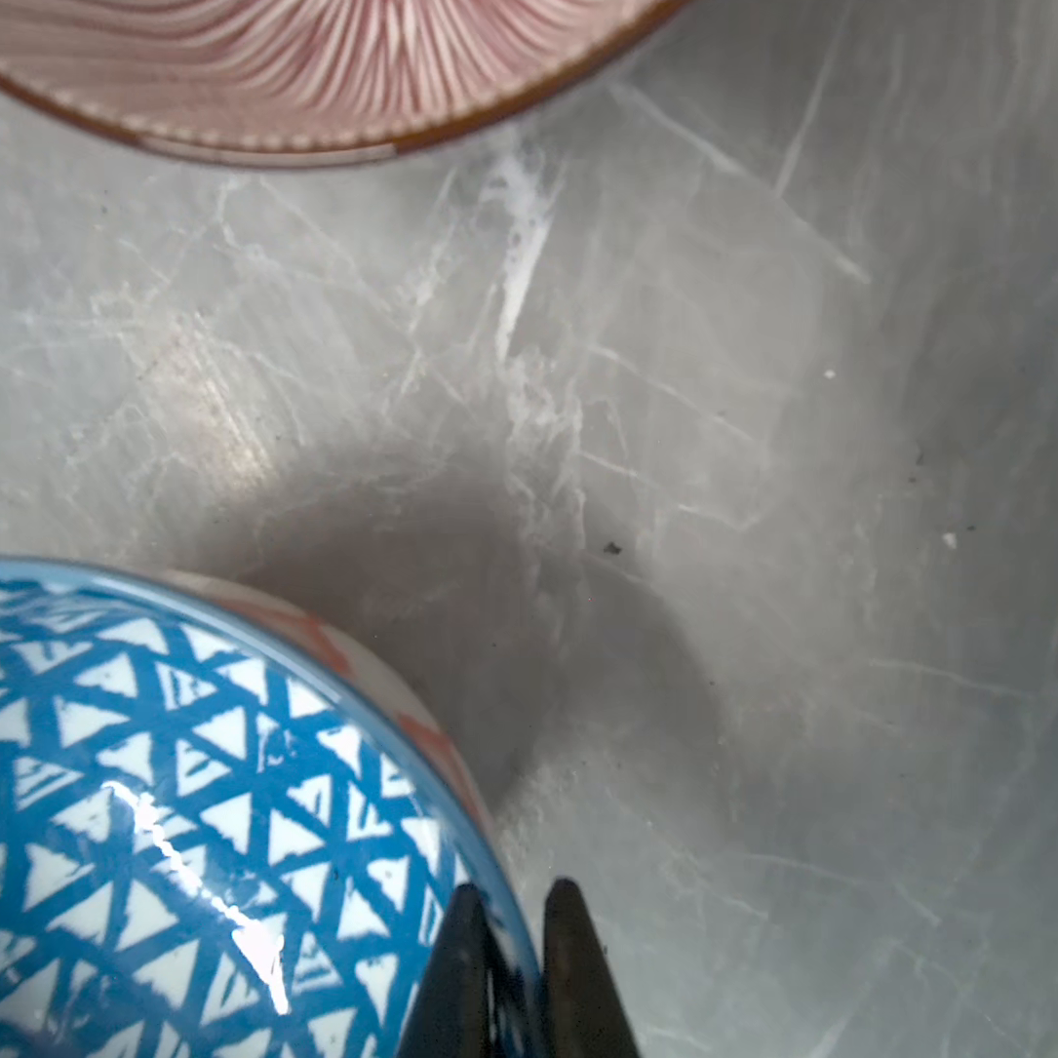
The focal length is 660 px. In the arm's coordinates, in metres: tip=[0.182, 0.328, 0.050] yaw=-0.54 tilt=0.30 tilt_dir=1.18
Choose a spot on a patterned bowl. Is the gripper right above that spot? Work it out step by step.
Patterned bowl: pixel (57, 846)
Going straight down, the gripper lands at: (525, 917)
Offset right in the picture ≈ -0.090 m
Offset up in the picture ≈ -0.009 m (as if seen from straight overhead; perspective puts the point's pixel above the landing spot)
Picture right, in the arm's axes = (cos(yaw), sin(yaw)) = (cos(-0.54), sin(-0.54)) = (0.858, -0.514)
Picture up, in the arm's axes = (-sin(yaw), cos(yaw)) = (0.514, 0.858)
Move = offset right * picture right + offset up * picture up = -0.090 * (0.858, -0.514) + (-0.009) * (0.514, 0.858) = (-0.082, 0.039) m
Target = tip + move = (0.182, 0.328) + (-0.082, 0.039) = (0.100, 0.367) m
Length of the move = sqrt((-0.082)^2 + 0.039^2) = 0.091 m
Lined up (within 0.02 m)? 0.091 >= 0.02, so no
